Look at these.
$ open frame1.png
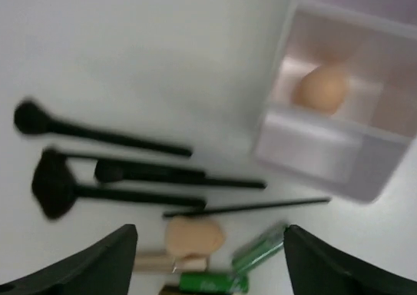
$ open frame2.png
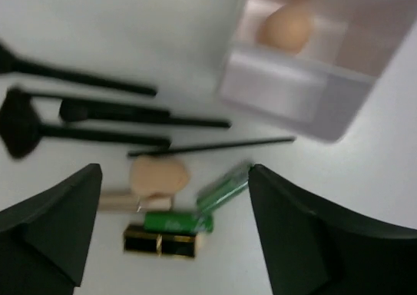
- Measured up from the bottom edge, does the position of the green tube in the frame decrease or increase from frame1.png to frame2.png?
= increase
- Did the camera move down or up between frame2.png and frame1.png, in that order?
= up
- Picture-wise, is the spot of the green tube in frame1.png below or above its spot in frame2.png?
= below
